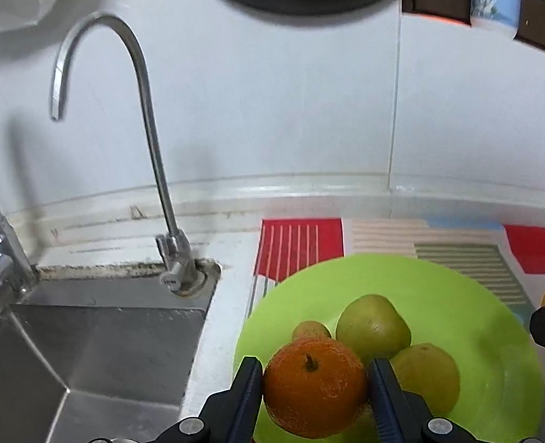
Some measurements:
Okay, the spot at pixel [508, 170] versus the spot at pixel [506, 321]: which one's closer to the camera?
spot at pixel [506, 321]
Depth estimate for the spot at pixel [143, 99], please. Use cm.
23.9
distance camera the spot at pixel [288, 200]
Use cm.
36.8
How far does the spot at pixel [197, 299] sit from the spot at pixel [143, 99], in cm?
19.6
